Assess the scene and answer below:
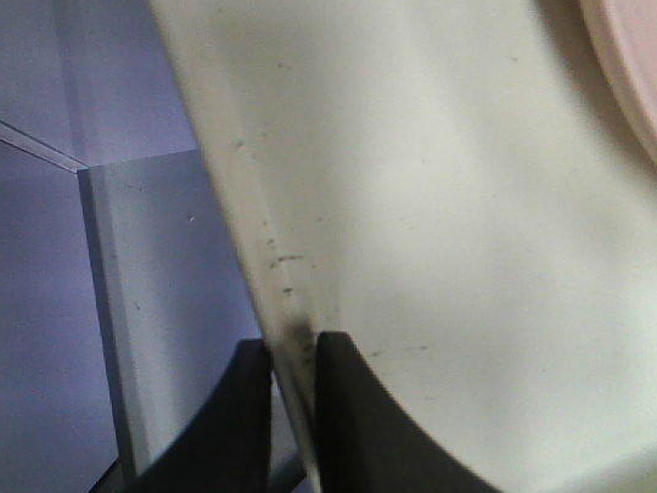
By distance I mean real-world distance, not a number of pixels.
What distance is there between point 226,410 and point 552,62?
0.349ft

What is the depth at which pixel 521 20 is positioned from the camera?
13.6 centimetres

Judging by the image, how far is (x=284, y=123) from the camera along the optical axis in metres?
0.13

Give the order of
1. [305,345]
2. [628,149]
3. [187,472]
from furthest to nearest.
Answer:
1. [628,149]
2. [305,345]
3. [187,472]

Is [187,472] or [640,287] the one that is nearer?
[187,472]

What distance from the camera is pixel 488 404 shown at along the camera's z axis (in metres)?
0.14

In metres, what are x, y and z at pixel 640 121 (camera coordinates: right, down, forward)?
(0.069, -0.028, 0.137)

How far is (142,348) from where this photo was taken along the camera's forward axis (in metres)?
1.00

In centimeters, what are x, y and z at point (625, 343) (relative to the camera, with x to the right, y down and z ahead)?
(7.0, 2.3, 14.8)

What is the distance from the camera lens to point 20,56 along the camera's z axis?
0.51m

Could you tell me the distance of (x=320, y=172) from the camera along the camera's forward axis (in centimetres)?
12.9

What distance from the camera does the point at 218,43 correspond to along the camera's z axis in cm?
12.1

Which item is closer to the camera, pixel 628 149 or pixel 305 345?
pixel 305 345

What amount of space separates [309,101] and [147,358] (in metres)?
0.95

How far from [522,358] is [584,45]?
7.3 centimetres

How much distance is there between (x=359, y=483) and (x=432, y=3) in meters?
0.10

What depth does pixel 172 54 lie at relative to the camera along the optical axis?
0.387ft

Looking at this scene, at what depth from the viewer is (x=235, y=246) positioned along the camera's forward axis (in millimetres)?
124

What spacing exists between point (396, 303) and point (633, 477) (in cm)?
7.1

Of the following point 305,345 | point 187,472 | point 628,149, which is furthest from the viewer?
point 628,149

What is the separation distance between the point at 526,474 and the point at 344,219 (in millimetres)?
74

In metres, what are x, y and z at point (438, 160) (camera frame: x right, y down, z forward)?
(0.024, -0.019, 0.135)
